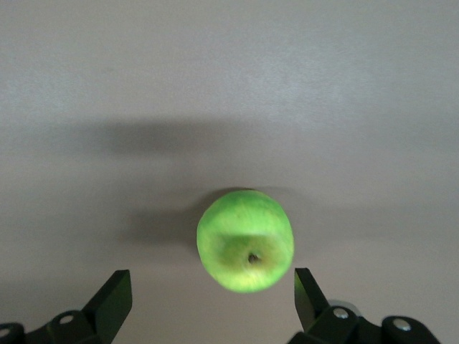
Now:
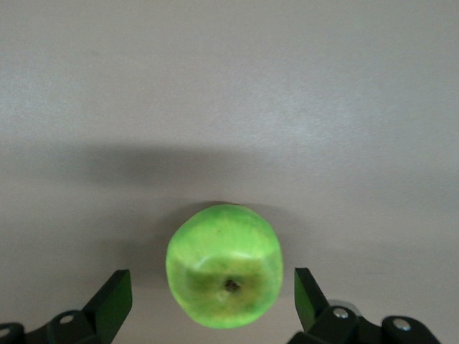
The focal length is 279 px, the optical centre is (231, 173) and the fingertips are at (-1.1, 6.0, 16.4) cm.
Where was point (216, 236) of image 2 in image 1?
[237, 220]
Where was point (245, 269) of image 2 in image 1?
[263, 244]
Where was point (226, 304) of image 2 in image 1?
[250, 273]
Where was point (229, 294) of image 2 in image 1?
[251, 265]
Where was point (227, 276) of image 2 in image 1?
[249, 251]
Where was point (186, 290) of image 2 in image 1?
[217, 265]
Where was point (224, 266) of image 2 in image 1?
[246, 244]
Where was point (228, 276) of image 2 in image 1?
[249, 251]
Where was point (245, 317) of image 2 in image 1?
[266, 282]
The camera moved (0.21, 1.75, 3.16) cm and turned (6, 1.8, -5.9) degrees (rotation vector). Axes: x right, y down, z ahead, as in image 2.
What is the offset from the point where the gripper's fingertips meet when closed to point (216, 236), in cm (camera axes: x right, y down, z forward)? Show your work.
Same point in image 1: (237, 220)
Lens distortion: small
Corrected for the turn = (237, 220) rotated by (-6, -1.8, 5.9) degrees = (222, 251)
Parallax in y = 251 − 236 = 15 px
Pixels from centre = 251 − 173 = 78 px
Depth = (focal length × move down − pixels from centre × move ahead) ÷ parallax = (279 × 1.75 − 78 × 3.16) ÷ 15 = (488.25 − 246.48) ÷ 15 = 241.77 ÷ 15 = 16.1 cm
Right of the camera = (x − centre x) × depth ÷ focal length = (216 − 231) × 16.1 ÷ 279 = -0.9 cm
Down from the camera = (y − centre y) × depth ÷ focal length = (236 − 173) × 16.1 ÷ 279 = 3.6 cm
Offset = (right, down, depth) − fingertips = (-0.9, 3.6, 16.1) − (-1.1, 6.0, 16.4) = (0.2, -2.4, -0.3) cm
Would the fingertips close on that exact spot? no
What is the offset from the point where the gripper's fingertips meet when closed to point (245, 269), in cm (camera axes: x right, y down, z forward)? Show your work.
Same point in image 1: (263, 244)
Lens distortion: small
Corrected for the turn = (263, 244) rotated by (-6, -1.8, 5.9) degrees = (246, 278)
Parallax in y = 278 − 269 = 9 px, too small to triangulate
Depth ≈ 16.0 cm
Right of the camera = (x − centre x) × depth ÷ focal length = (245 − 231) × 16.0 ÷ 279 = 0.8 cm
Down from the camera = (y − centre y) × depth ÷ focal length = (269 − 173) × 16.0 ÷ 279 = 5.5 cm
Offset = (right, down, depth) − fingertips = (0.8, 5.5, 16.0) − (-1.1, 6.0, 16.4) = (1.9, -0.5, -0.4) cm
Would the fingertips close on that exact spot? yes
